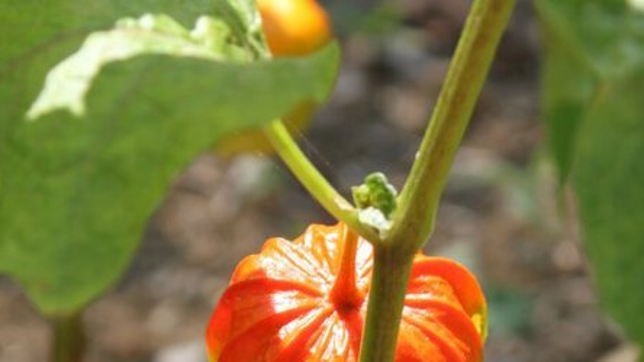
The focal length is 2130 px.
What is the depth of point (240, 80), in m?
0.31
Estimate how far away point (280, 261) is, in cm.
36.8
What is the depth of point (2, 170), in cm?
32.1
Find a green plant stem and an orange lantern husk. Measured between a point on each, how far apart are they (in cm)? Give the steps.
Green plant stem: at (316, 180), depth ≈ 33.3 cm
Orange lantern husk: at (319, 358), depth ≈ 35.0 cm
Offset across the image ≈ 2.8 cm
Depth offset = 35.0 − 33.3 = 1.7 cm
Total distance = √(offset across the image² + depth offset²) = √(2.8² + 1.7²) = 3.3 cm
